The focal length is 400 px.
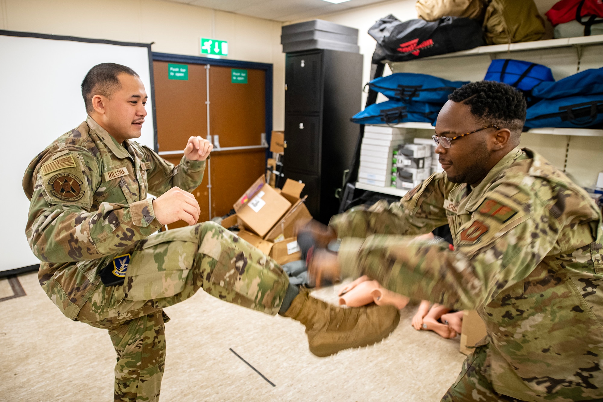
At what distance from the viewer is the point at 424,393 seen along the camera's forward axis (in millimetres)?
2160

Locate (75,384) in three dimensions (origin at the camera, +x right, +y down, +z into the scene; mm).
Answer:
(-1241, 1007, 2205)

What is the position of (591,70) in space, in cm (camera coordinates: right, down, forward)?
(187, -84, 257)

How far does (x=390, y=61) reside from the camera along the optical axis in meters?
3.86

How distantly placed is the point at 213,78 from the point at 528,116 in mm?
3756

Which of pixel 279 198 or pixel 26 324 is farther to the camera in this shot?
pixel 279 198

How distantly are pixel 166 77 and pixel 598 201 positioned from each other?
4.44 metres

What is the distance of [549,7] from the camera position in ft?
10.3

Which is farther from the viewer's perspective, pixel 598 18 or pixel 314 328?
pixel 598 18

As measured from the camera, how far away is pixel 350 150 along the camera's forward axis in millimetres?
4762

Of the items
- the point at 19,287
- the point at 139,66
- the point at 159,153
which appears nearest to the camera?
the point at 19,287

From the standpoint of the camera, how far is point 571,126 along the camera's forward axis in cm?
267

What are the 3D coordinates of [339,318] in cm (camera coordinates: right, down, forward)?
(14, 42, 143)

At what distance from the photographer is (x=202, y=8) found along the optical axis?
488 cm

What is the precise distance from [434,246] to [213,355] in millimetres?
1898

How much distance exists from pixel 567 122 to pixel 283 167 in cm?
301

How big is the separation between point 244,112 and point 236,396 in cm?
417

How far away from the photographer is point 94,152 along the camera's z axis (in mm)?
1553

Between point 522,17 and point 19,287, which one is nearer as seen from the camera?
point 522,17

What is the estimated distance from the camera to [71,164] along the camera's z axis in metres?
1.39

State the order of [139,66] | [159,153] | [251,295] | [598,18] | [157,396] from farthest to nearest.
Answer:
[159,153], [139,66], [598,18], [157,396], [251,295]

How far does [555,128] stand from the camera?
273cm

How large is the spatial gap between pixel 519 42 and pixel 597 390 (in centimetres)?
256
